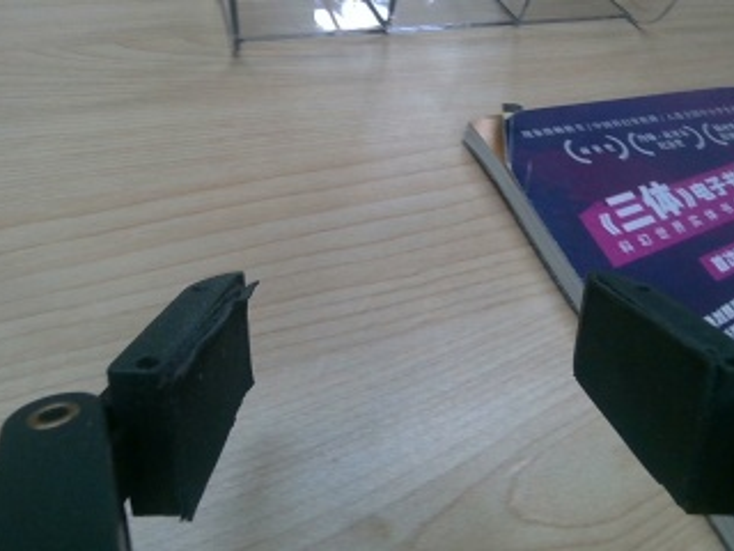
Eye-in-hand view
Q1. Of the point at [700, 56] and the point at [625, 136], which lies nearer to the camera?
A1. the point at [625, 136]

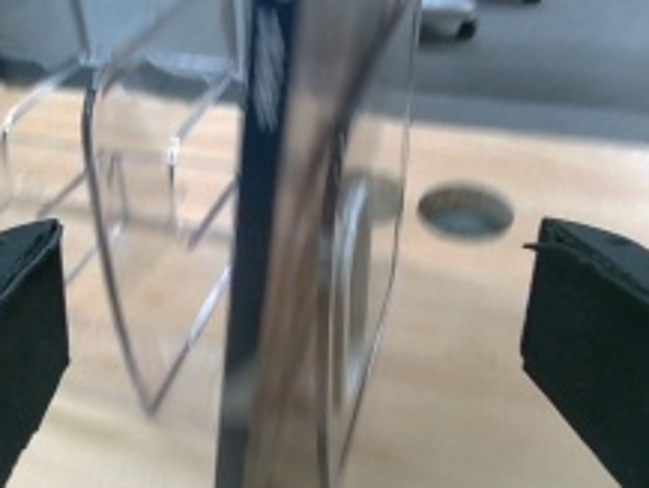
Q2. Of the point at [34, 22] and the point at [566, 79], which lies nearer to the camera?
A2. the point at [34, 22]

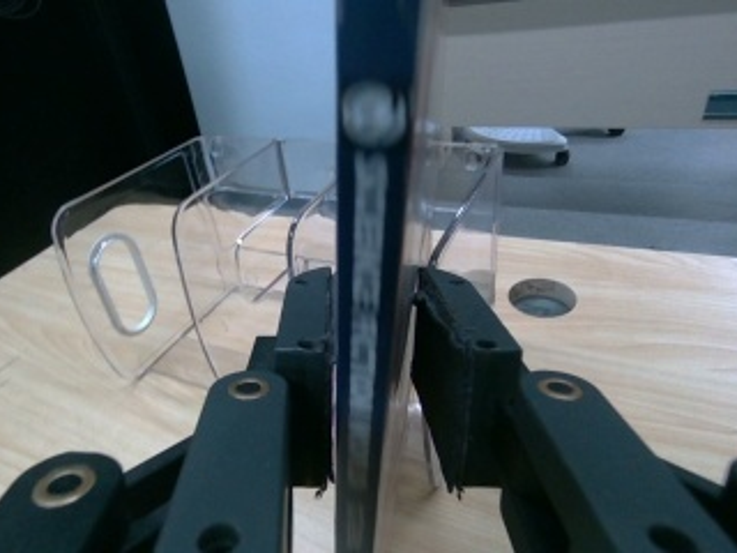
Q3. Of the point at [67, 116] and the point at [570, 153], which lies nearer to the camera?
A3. the point at [67, 116]

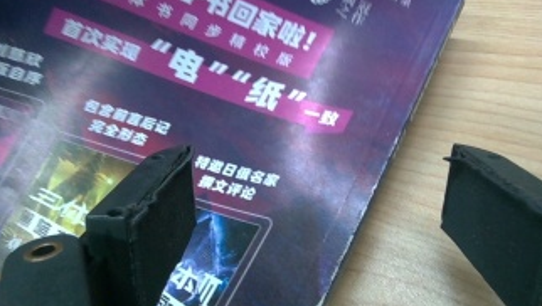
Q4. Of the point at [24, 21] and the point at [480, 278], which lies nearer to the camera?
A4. the point at [480, 278]

